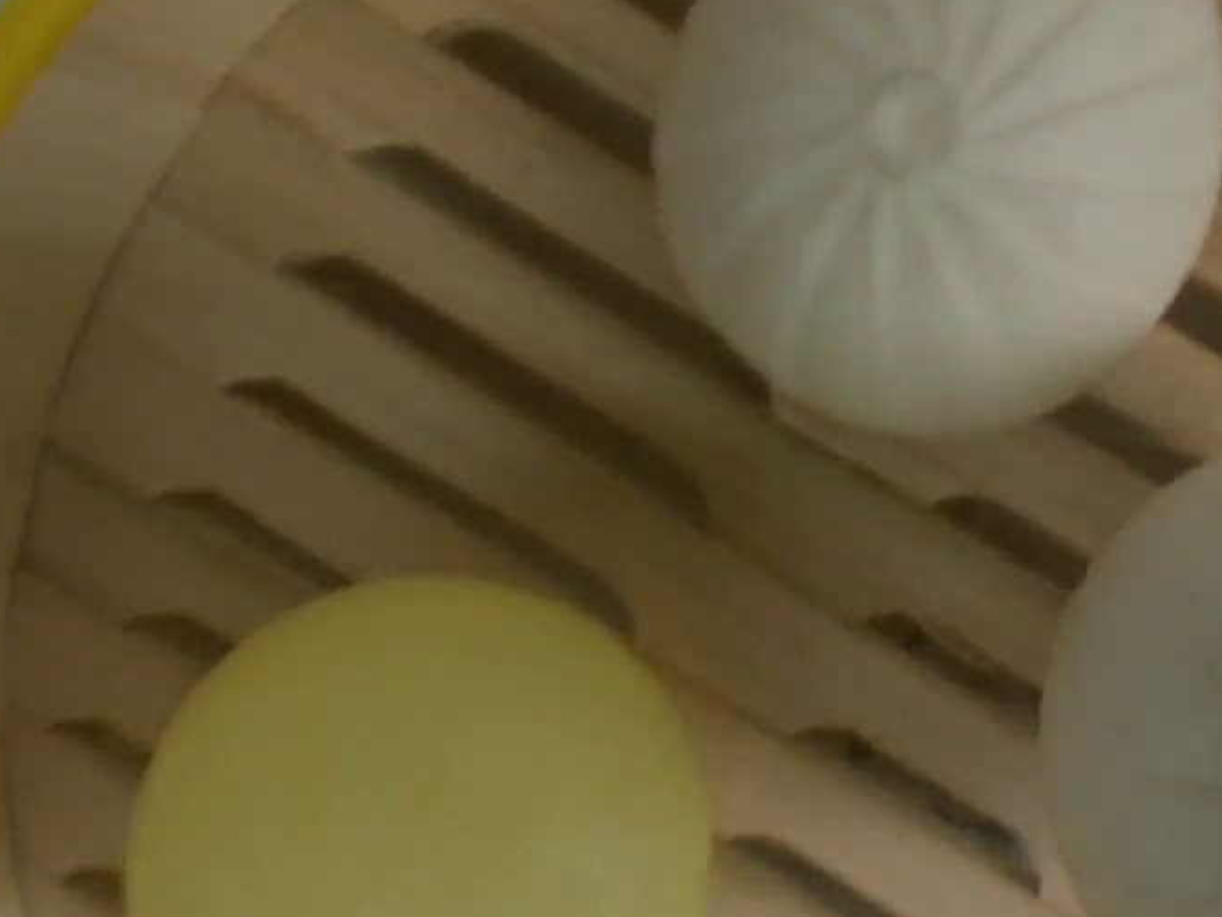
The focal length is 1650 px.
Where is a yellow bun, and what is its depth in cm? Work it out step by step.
Location: (422, 833)
Edge pixels: (134, 826), (707, 826)
Span in the image = 707 - 134 = 573 px
Real span ≈ 5.5 cm
Depth = focal length * real span / span in the image = 1650 * 5.5 / 573 = 15.8 cm
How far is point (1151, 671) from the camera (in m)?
0.122
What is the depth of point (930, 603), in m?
0.170
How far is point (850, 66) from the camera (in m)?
0.133
